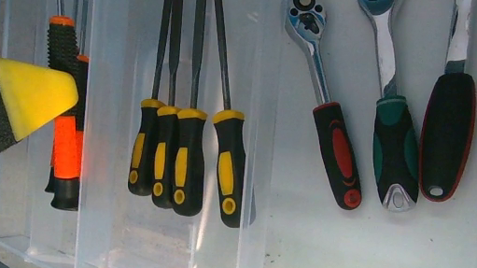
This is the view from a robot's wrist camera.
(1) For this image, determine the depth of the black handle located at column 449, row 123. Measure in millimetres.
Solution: Depth: 187 mm.
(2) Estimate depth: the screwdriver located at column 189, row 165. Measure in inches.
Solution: It's about 8.1 in away.
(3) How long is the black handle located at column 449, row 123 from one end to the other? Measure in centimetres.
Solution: Maybe 6.8 cm.
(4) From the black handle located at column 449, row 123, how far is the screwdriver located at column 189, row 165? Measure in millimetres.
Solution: 139 mm or so.
